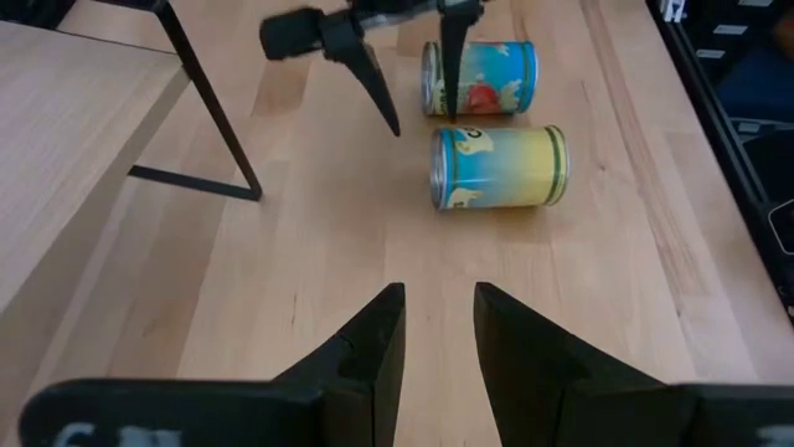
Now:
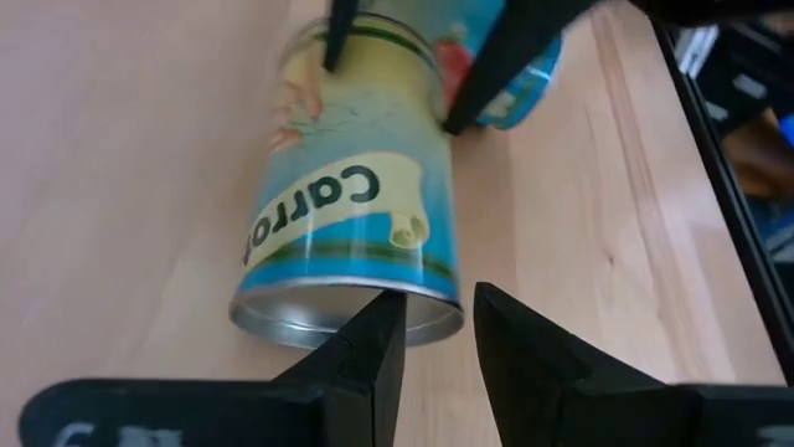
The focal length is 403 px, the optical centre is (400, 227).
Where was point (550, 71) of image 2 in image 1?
[535, 74]
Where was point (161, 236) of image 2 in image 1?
[377, 201]
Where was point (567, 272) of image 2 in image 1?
[573, 180]
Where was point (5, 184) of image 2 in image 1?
[321, 193]
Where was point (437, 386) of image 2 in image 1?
[506, 239]
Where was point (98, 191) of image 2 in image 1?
[349, 189]
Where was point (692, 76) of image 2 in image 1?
[676, 21]
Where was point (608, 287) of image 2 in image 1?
[601, 183]
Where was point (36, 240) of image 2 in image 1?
[338, 210]
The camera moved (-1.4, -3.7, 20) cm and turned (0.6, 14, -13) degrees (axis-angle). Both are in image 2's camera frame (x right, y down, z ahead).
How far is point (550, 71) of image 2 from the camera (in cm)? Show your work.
In image 1: (535, 74)
Lens distortion: small
Corrected for the turn = (535, 74) rotated by (-0.6, -14, 13) degrees = (460, 109)
Parallax in x = 460 - 550 = -90 px
Pixels from centre = 460 - 400 = 60 px
Depth = (focal length * move right - pixels from centre * move ahead) / parallax = (403 * (-1.4) - 60 * 20) / (-90) = (-564.2 - 1200) / (-90) = -1764.2 / (-90) = 19.6 cm
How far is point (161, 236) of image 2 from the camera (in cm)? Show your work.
In image 1: (377, 201)
Lens distortion: small
Corrected for the turn = (377, 201) rotated by (-0.6, -14, 13) degrees = (282, 188)
Parallax in x = 282 - 161 = 121 px
Pixels from centre = 282 - 400 = -118 px
Depth = (focal length * move right - pixels from centre * move ahead) / parallax = (403 * (-1.4) - (-118) * 20) / 121 = (-564.2 - (-2360)) / 121 = 1795.8 / 121 = 14.8 cm
